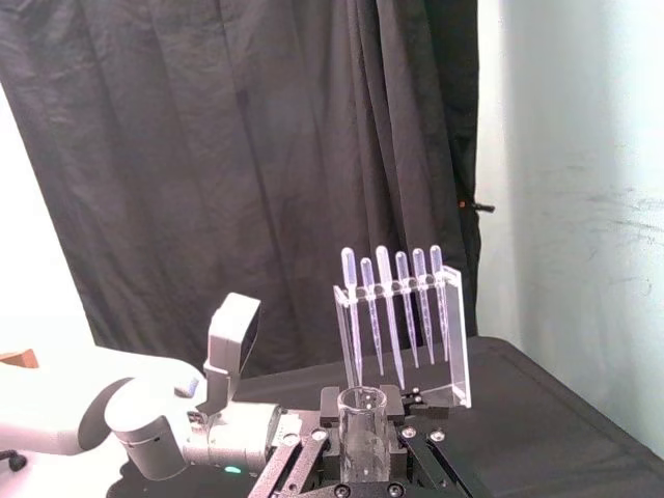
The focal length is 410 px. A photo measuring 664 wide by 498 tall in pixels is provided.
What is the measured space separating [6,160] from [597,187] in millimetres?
2004

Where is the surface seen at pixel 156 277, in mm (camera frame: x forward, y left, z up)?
(1253, 554, -68)

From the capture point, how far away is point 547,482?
409mm

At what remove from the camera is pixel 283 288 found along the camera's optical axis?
1.199 meters

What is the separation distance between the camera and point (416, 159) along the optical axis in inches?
32.07

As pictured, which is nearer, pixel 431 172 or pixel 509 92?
pixel 431 172

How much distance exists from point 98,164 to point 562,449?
131.5 cm

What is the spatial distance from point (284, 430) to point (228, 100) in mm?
987

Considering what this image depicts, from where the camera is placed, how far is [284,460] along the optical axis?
0.137 metres

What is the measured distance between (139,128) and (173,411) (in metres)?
1.042

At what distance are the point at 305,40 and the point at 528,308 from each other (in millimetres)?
957

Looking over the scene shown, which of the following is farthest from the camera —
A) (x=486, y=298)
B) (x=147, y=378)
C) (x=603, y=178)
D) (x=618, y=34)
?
(x=486, y=298)

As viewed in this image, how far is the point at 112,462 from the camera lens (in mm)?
549

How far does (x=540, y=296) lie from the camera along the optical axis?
1092mm

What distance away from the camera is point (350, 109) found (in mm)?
1022

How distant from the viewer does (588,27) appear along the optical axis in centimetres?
75.2

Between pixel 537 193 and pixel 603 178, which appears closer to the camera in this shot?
pixel 603 178

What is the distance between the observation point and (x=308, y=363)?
1.237 meters

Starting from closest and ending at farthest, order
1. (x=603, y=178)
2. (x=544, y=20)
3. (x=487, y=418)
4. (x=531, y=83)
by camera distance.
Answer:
(x=487, y=418)
(x=603, y=178)
(x=544, y=20)
(x=531, y=83)

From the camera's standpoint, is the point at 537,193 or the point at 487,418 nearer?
the point at 487,418

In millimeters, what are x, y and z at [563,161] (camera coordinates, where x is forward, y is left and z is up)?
(893, -501, 207)

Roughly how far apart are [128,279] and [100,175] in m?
0.324

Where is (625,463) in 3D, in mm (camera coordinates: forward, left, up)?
(418, -298, -215)
